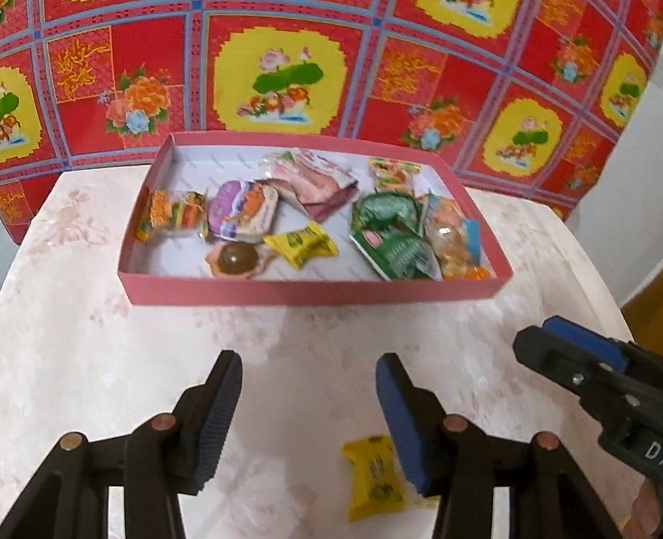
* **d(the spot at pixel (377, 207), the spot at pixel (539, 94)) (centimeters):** 26
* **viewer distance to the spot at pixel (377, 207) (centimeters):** 24
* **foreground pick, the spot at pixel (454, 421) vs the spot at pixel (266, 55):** spot at pixel (454, 421)
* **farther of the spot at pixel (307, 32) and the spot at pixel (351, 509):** spot at pixel (307, 32)
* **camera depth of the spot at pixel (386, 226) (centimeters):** 24
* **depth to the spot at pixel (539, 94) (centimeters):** 28
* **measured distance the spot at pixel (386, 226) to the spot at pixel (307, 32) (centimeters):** 18
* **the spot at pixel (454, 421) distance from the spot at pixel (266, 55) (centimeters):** 28
